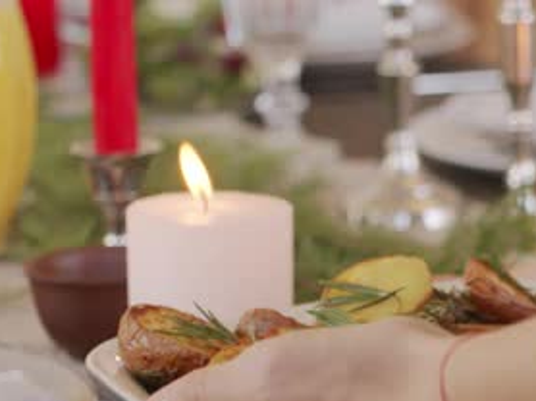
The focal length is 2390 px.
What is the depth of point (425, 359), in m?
0.876
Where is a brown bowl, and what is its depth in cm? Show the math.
Position in the image: (80, 295)
Endpoints: (74, 355), (85, 247)
Size in pixels = √((85 - 74)² + (355 - 247)²) = 109 px
True size ≈ 5.2 cm
Distance = focal length × true size / size in pixels = 2390 × 5.2 / 109 = 114.0 cm
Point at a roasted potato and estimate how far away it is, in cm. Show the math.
Position in the image: (166, 344)
Endpoints: (120, 344), (232, 344)
Size in pixels = 232 - 120 = 112 px
True size ≈ 4.5 cm
Distance = focal length × true size / size in pixels = 2390 × 4.5 / 112 = 96.0 cm
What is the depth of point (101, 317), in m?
1.144
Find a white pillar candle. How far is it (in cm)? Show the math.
Position in the image: (211, 251)
Endpoints: (128, 245), (292, 257)
Size in pixels = √((292 - 128)² + (257 - 245)²) = 164 px
True size ≈ 7.3 cm
Distance = focal length × true size / size in pixels = 2390 × 7.3 / 164 = 106.4 cm
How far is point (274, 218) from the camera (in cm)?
108.6
